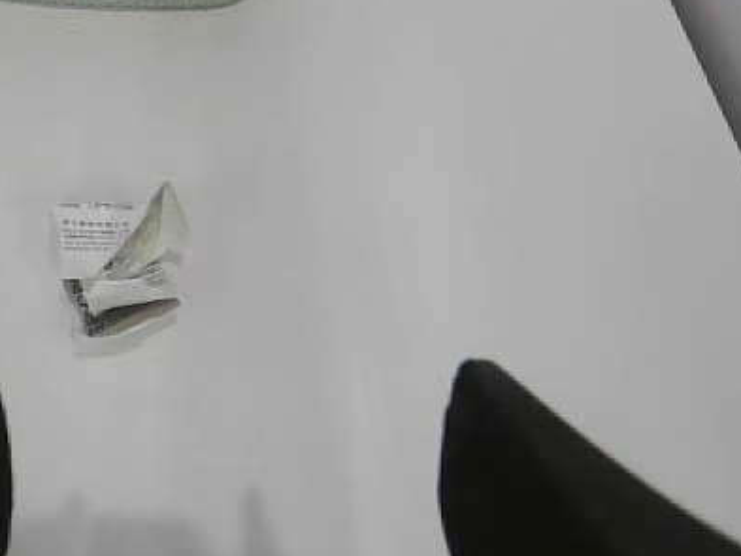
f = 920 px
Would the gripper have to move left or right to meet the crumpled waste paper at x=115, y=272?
left

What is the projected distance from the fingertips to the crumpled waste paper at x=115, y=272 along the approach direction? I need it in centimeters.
26

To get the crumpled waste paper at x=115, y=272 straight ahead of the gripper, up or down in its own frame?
down

